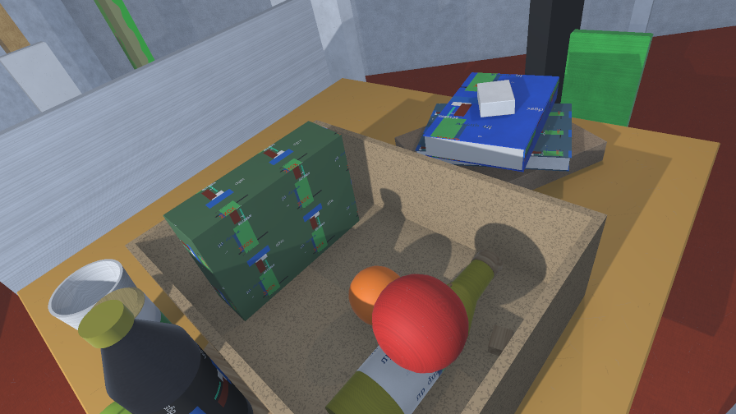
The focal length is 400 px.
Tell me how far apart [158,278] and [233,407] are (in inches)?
5.77

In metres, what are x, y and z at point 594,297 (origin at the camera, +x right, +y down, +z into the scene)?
(0.243, 0.097, 0.425)

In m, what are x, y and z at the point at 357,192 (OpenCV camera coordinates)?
(-0.016, -0.022, 0.618)

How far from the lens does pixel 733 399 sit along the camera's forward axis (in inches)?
39.82

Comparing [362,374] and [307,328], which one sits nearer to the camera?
[362,374]

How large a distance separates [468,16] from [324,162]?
8.408 ft

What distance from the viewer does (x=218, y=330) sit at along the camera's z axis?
1.579 feet

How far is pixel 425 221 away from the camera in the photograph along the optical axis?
0.538m

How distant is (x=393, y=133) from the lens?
2.466ft

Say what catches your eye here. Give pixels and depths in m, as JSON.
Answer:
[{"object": "bottle", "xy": [157, 365], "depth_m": 0.285}, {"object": "book", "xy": [493, 132], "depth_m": 0.529}, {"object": "block", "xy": [499, 339], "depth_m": 0.393}, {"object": "box", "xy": [269, 217], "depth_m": 0.444}]

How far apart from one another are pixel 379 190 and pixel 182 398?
0.355 meters

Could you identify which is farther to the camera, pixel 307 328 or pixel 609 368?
pixel 307 328

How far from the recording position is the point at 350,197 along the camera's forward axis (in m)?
0.542

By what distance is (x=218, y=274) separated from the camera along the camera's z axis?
0.423m

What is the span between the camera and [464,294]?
0.398m

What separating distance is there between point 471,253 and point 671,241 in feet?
0.743

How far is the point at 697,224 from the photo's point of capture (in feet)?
4.687

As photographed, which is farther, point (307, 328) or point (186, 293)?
point (186, 293)
